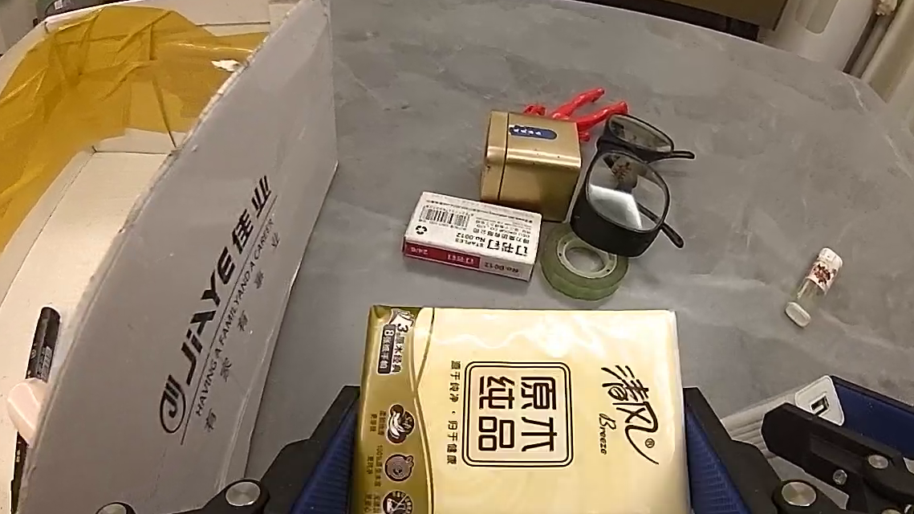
Right or left: which direction should I push the cardboard box located at (x=231, y=234) to widen its gap from the photo's centre line?
left

Turn the image a quarter turn anticlockwise: which of the tape roll or the red clip is then nearer the left-hand edge?
the red clip

